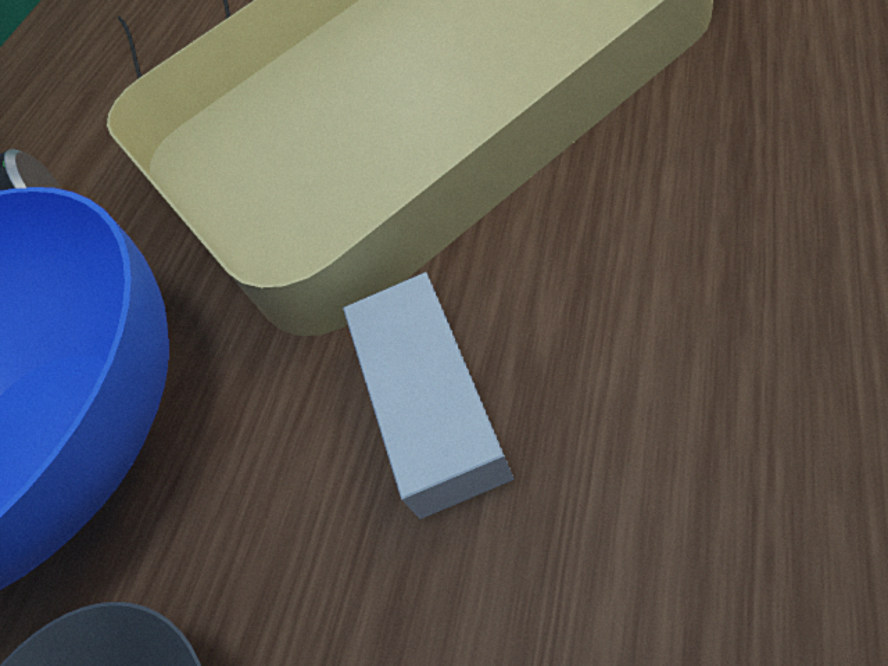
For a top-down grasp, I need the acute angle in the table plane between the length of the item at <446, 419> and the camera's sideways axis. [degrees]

71

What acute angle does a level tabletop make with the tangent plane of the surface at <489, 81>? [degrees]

0

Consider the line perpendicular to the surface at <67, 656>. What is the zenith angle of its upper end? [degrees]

56

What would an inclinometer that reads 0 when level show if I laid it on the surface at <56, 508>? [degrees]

83

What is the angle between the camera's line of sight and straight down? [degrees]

35

